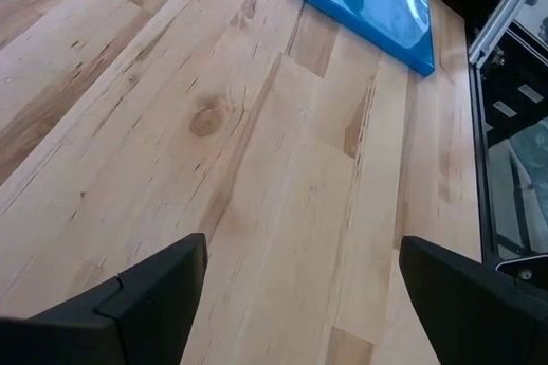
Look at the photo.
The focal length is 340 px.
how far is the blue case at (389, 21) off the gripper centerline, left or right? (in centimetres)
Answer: It comes to 10.8 cm to the right.
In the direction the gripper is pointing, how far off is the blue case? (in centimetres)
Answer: 31.1 cm.
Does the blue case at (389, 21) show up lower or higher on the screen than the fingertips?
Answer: In the shot, the blue case at (389, 21) appears higher than the fingertips.
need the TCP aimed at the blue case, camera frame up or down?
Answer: Up, in the image.
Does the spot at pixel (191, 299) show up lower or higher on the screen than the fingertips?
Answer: The spot at pixel (191, 299) is lower in the image.
